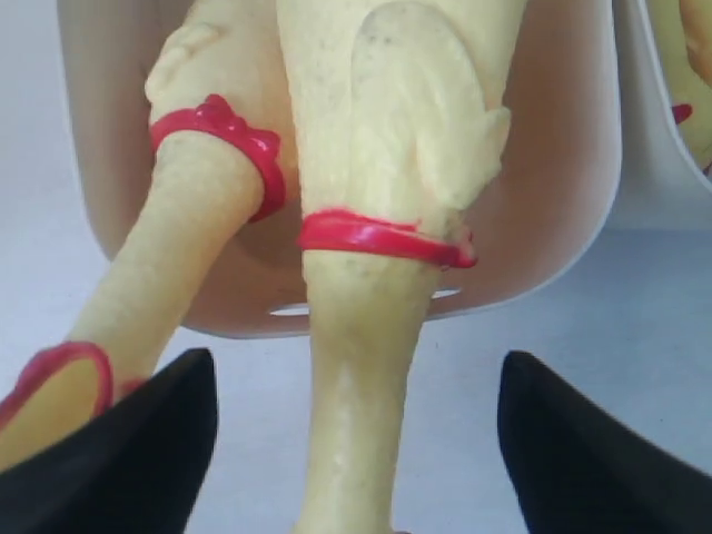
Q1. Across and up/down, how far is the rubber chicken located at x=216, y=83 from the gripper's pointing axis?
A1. left 4.9 cm; up 5.7 cm

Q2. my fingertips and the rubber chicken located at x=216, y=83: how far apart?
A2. 11.9 cm

